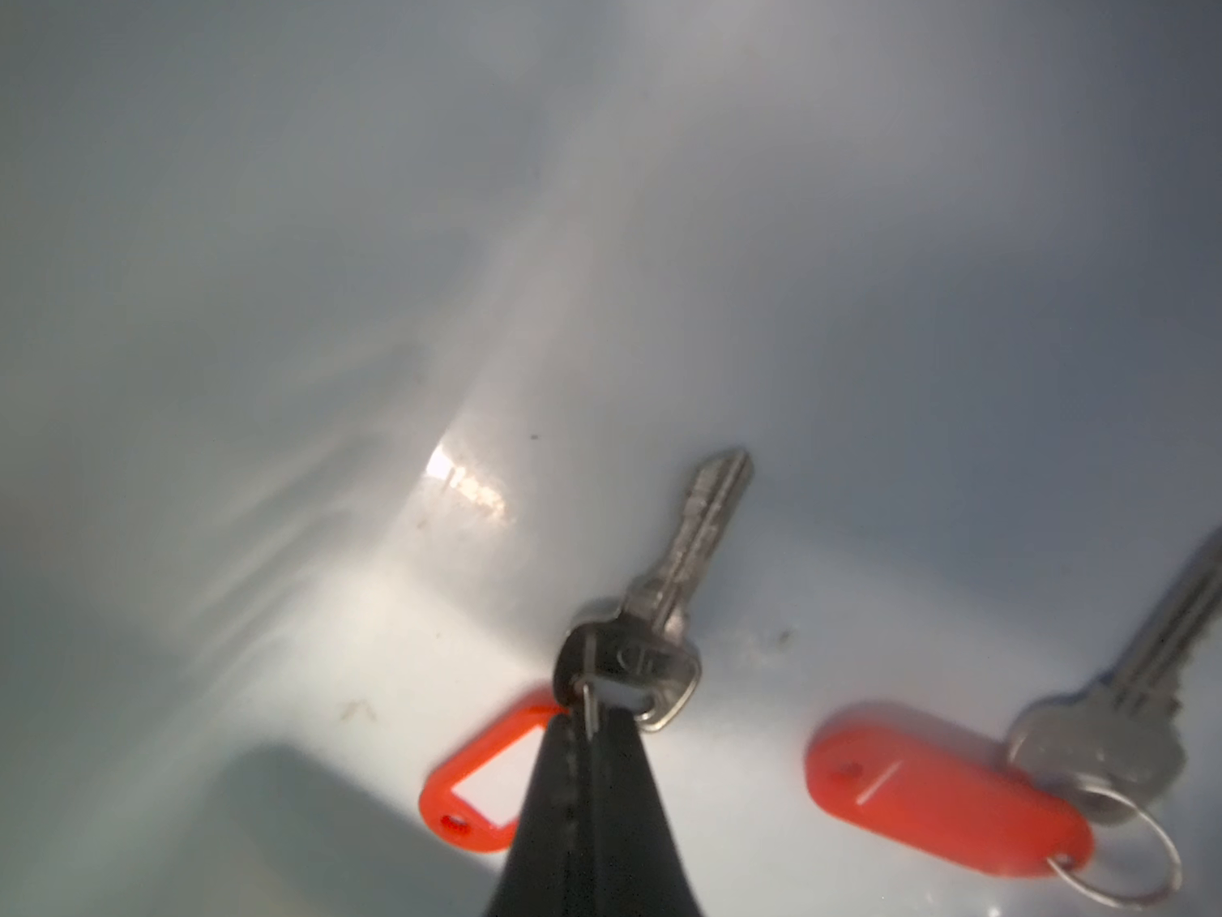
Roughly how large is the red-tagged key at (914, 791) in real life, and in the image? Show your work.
Real span ≈ 4.8 cm
Endpoints: (808, 751), (1090, 857)
Span in pixels = √((1090 − 808)² + (857 − 751)²) = 301 px
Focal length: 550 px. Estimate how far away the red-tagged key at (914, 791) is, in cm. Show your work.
Distance = focal length × real span / span in pixels = 550 × 4.8 / 301 = 8.8 cm
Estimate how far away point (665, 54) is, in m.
0.06
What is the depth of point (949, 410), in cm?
7.3
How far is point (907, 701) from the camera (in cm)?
8.7
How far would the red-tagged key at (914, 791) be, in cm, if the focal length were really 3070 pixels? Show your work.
Distance = focal length × real span / span in pixels = 3070 × 4.8 / 301 = 49.0 cm
